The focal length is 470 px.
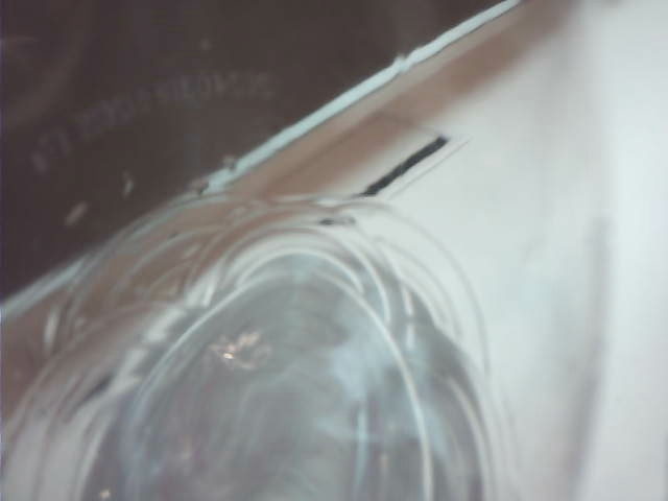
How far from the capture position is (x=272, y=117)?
0.47m

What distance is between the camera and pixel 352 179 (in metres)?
0.42

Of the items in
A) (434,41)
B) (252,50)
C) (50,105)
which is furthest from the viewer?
(434,41)

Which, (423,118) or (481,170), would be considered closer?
(481,170)

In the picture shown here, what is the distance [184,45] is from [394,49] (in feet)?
0.76

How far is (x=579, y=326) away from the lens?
264mm

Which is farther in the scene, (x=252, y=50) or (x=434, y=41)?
(x=434, y=41)

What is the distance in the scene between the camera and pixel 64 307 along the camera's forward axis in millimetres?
389

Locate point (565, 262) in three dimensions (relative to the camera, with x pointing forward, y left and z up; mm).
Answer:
(297, -139, -7)

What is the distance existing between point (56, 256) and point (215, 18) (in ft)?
0.78

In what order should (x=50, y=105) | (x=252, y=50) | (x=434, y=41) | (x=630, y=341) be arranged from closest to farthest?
(x=630, y=341) → (x=50, y=105) → (x=252, y=50) → (x=434, y=41)

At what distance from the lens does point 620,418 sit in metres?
0.22

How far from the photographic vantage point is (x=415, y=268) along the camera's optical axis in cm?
32.6

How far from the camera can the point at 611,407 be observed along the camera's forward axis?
229 millimetres

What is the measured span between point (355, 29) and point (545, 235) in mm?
287

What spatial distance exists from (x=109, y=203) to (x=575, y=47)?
0.48m

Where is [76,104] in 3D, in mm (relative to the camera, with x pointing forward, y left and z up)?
(354, 198, 109)

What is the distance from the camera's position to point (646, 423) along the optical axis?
219 millimetres

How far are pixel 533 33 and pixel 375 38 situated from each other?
18.7 cm

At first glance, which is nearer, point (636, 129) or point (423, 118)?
point (636, 129)

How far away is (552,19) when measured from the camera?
548 millimetres

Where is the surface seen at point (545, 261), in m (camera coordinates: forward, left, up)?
(0.302, -0.129, -0.006)

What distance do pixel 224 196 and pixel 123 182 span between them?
3.42 inches
